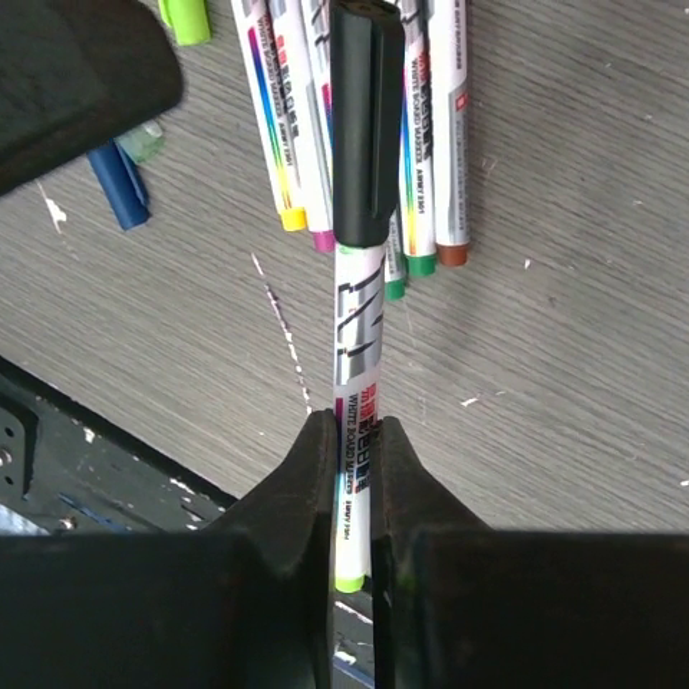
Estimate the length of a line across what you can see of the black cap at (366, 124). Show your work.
Actual size ≈ 1.1 cm
Edge pixels: (335, 124), (399, 124)
Size in pixels = 399 - 335 = 64 px
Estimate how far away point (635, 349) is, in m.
0.199
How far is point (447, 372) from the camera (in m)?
0.228
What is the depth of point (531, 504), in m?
0.241
